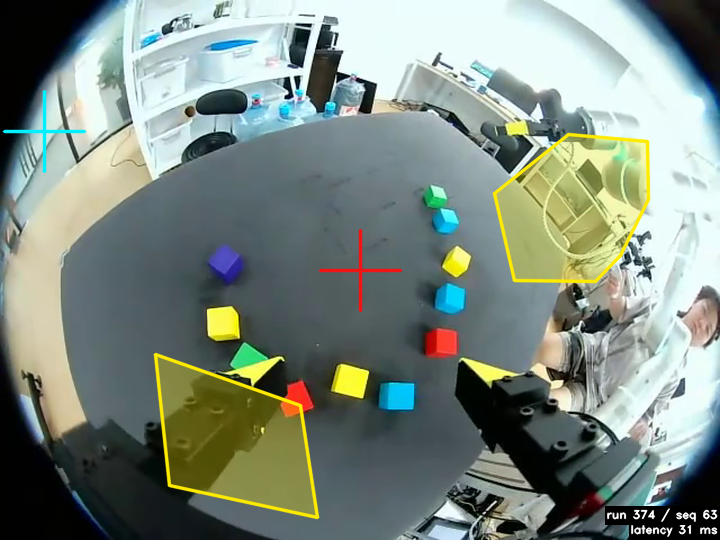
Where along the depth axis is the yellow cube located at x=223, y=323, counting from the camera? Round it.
About 21 cm
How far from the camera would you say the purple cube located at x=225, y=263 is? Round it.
About 24 cm
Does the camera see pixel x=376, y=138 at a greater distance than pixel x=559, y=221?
Nope
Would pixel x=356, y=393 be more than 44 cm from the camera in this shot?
Nope
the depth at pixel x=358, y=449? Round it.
About 21 cm
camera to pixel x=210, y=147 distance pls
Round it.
About 85 cm
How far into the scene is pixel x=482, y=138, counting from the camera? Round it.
About 247 cm
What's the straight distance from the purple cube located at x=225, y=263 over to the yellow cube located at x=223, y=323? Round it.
About 7 cm
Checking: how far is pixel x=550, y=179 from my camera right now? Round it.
About 197 cm
